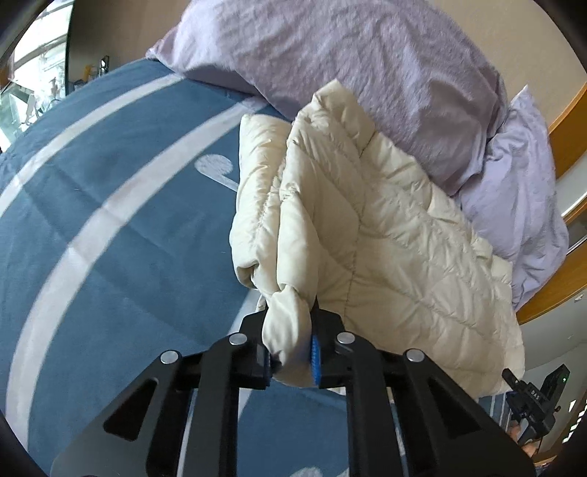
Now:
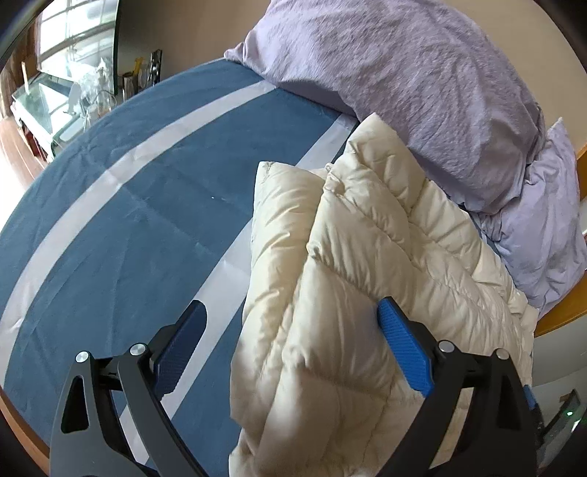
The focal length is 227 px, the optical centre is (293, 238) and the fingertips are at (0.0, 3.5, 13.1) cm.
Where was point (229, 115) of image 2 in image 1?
[121, 110]
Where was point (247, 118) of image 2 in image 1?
[137, 110]
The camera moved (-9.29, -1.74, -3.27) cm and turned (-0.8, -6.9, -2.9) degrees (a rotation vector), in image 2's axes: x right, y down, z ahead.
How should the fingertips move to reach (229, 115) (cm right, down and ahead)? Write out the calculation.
Match in image 1: (121, 110)
Lens distortion: too large to triangulate
Estimated depth ≈ 21.8 cm
Right of the camera ≈ -7.1 cm
Down from the camera ≈ -13.7 cm
From the fingertips = (right, down, depth) - fingertips = (-7.1, -13.7, 21.8) - (0.0, 3.5, 13.1) = (-7.1, -17.2, 8.7) cm
Would the fingertips close on that exact spot? no
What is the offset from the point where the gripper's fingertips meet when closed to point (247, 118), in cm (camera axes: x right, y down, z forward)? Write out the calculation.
Match in image 1: (137, 110)
Lens distortion: too large to triangulate
Estimated depth ≈ 22.6 cm
Right of the camera ≈ -5.2 cm
Down from the camera ≈ -13.5 cm
From the fingertips = (right, down, depth) - fingertips = (-5.2, -13.5, 22.6) - (0.0, 3.5, 13.1) = (-5.2, -17.0, 9.5) cm
Would the fingertips close on that exact spot? no
